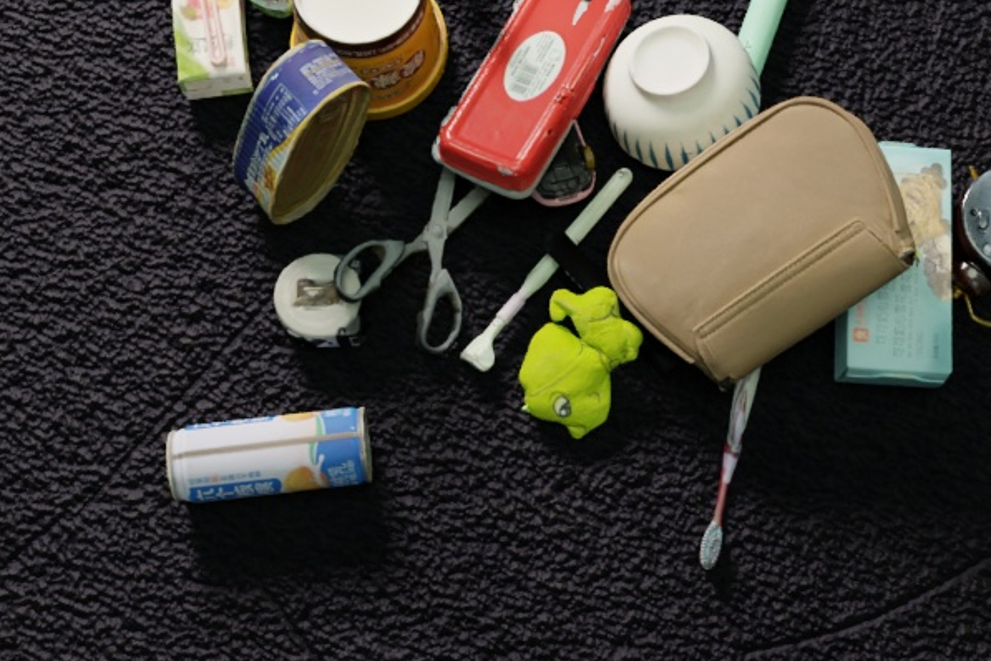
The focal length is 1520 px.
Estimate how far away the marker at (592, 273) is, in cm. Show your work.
Edge pixels: (591, 231), (679, 376)
Physical size across the view ≈ 12.1 cm
Apparent size = √((679 − 591)² + (376 − 231)²) = 170 px
Distance = focal length × physical size ÷ apparent size = 1520 × 12.1 ÷ 170 = 108.2 cm
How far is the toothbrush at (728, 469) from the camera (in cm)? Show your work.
Edge pixels: (749, 372), (705, 570)
Physical size across the view ≈ 14.4 cm
Apparent size = √((749 − 705)² + (570 − 372)²) = 203 px
Distance = focal length × physical size ÷ apparent size = 1520 × 14.4 ÷ 203 = 107.8 cm
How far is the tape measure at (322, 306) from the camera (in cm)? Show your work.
Edge pixels: (316, 253), (316, 346)
Physical size across the view ≈ 6.6 cm
Apparent size = 346 − 253 = 93 px
Distance = focal length × physical size ÷ apparent size = 1520 × 6.6 ÷ 93 = 107.9 cm
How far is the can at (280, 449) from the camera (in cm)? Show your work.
Edge pixels: (165, 466), (369, 443)
Physical size across the view ≈ 14.1 cm
Apparent size = √((369 − 165)² + (466 − 443)²) = 205 px
Distance = focal length × physical size ÷ apparent size = 1520 × 14.1 ÷ 205 = 104.5 cm
